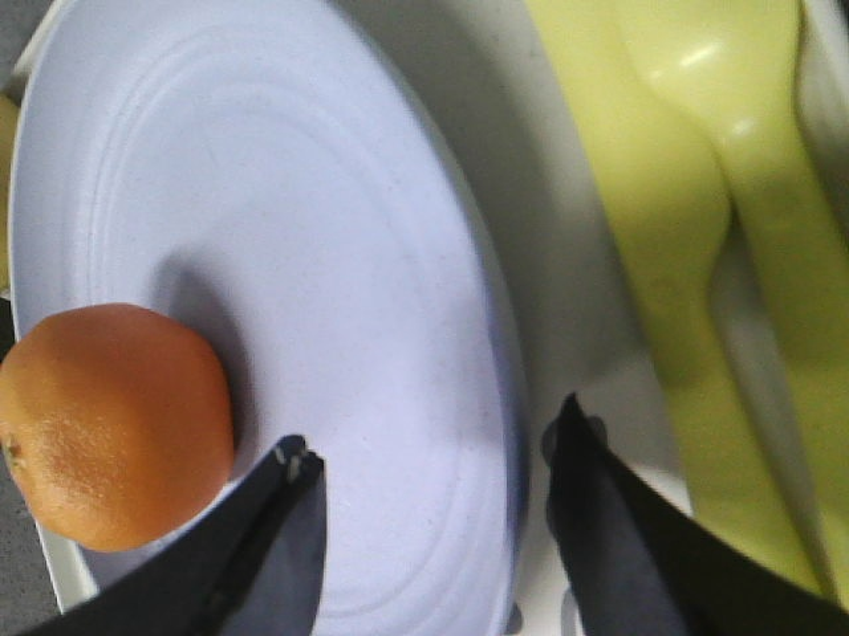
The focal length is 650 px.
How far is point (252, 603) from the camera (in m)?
0.078
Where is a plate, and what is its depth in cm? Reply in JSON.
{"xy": [231, 171], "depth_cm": 19.3}
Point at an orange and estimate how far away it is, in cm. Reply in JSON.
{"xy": [116, 420], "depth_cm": 17.2}
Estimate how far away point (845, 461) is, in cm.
10.3
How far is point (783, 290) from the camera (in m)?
0.106
